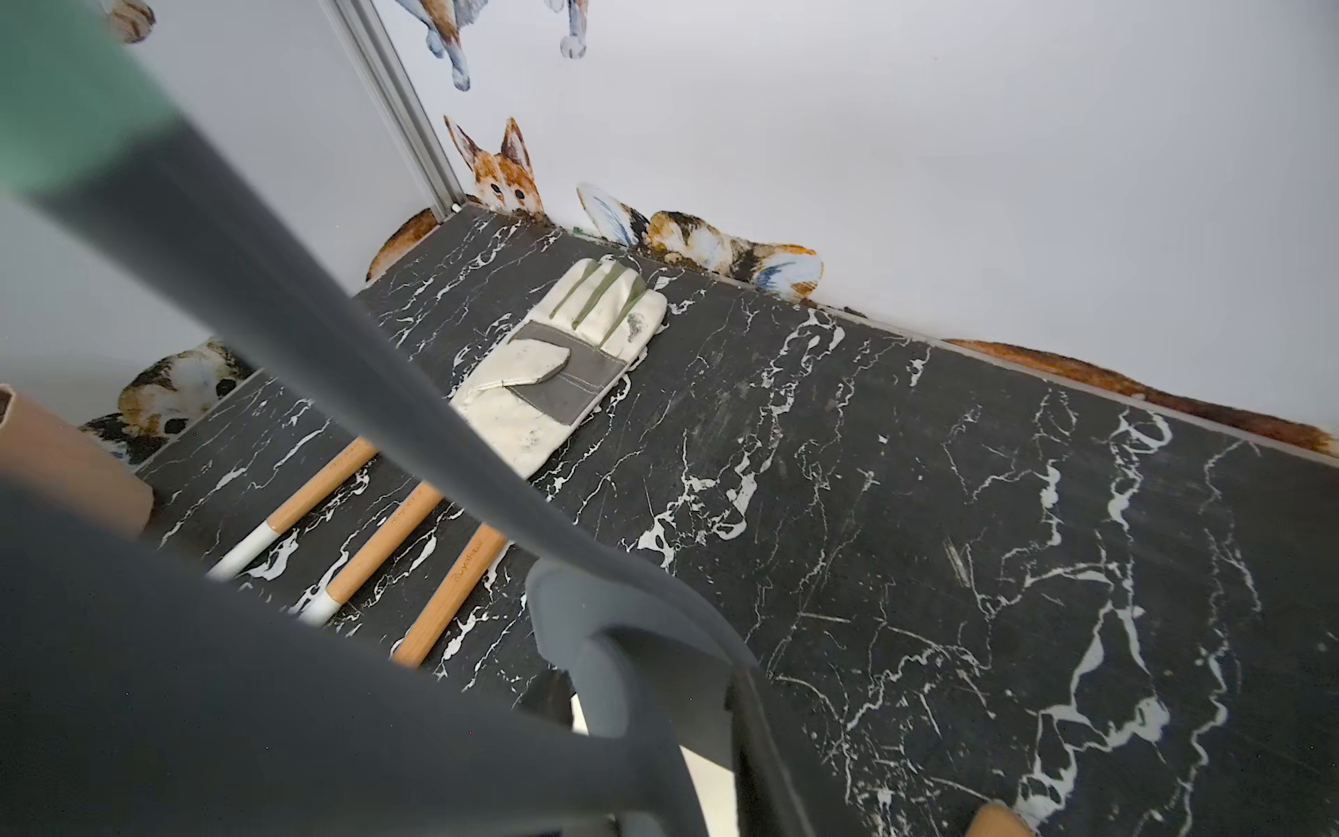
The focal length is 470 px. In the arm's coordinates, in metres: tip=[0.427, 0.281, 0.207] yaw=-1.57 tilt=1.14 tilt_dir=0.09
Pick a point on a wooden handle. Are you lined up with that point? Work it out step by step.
Wooden handle: pixel (485, 545)
Where the gripper would land if it went straight down: (715, 772)
Gap right in the image ≈ -0.146 m
Gap up in the image ≈ 0.117 m
Image right, in the arm's axes = (cos(yaw), sin(yaw)) = (cos(-1.57), sin(-1.57)) = (0.001, -1.000)
Image up, in the arm's axes = (-sin(yaw), cos(yaw)) = (1.000, 0.001)
Move = gap right × image right + gap up × image up = -0.146 × (0.001, -1.000) + 0.117 × (1.000, 0.001) = (0.117, 0.146) m
Target = tip + move = (0.427, 0.281) + (0.117, 0.146) = (0.544, 0.427) m
Distance to move = √(0.117² + 0.146²) = 0.187 m
Lined up (within 0.02 m)? 0.187 ≥ 0.02, so no
